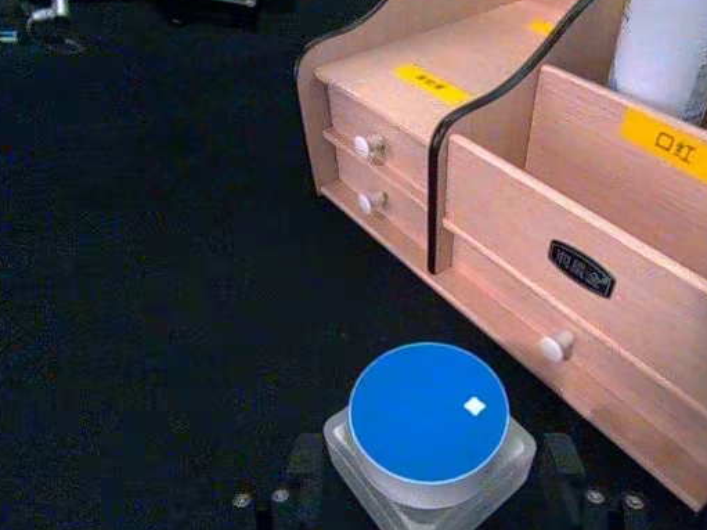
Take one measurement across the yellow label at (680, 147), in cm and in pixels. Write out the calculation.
Physical size ≈ 1.4 cm
Edges: (672, 165), (688, 133)
Size in pixels = √((688 − 672)² + (165 − 133)²) = 36 px
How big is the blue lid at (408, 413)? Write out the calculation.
Physical size ≈ 5.3 cm
Edges: (349, 413), (508, 413)
Size in pixels = 508 − 349 = 159 px
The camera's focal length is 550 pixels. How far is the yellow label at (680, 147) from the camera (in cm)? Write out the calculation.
Distance = focal length × physical size / size in pixels = 550 × 1.4 / 36 = 21.4 cm
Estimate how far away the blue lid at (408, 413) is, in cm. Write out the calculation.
Distance = focal length × physical size / size in pixels = 550 × 5.3 / 159 = 18.3 cm
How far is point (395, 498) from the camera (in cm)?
17.6
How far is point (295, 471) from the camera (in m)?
0.14
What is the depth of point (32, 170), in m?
0.38
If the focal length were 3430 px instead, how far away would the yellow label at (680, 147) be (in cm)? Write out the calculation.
Distance = focal length × physical size / size in pixels = 3430 × 1.4 / 36 = 133.4 cm
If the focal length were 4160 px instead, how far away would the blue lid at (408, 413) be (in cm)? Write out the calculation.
Distance = focal length × physical size / size in pixels = 4160 × 5.3 / 159 = 138.7 cm
